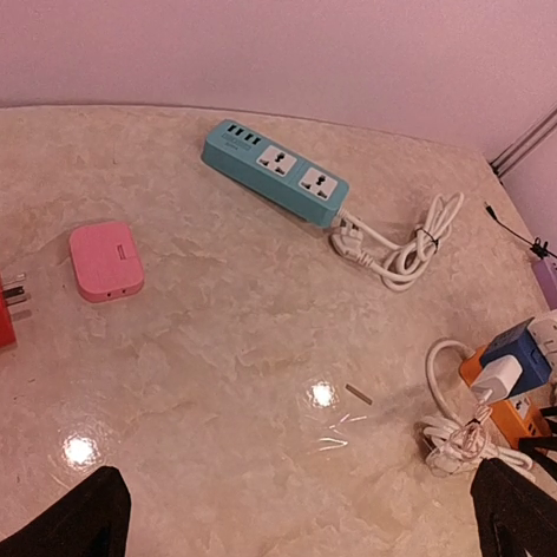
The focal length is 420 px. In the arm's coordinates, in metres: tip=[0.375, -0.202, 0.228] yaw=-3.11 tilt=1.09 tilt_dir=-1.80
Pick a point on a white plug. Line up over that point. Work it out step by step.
White plug: at (498, 381)
Spot straight below the gripper: (167, 508)
Error right in the image ≈ 0.284 m
Error up in the image ≈ 0.106 m
Image right, in the arm's axes = (cos(yaw), sin(yaw)) = (cos(-3.11), sin(-3.11)) = (-1.000, -0.032)
Image up, in the arm's axes = (-sin(yaw), cos(yaw)) = (0.032, -1.000)
Move = error right * image right + error up * image up = 0.284 * (-1.000, -0.032) + 0.106 * (0.032, -1.000) = (-0.281, -0.115) m
Goal = tip + move = (0.375, -0.202) + (-0.281, -0.115) = (0.094, -0.317) m
Distance to move = sqrt((-0.281)^2 + (-0.115)^2) = 0.304 m
Lined up already (within 0.02 m)? 0.304 >= 0.02, so no
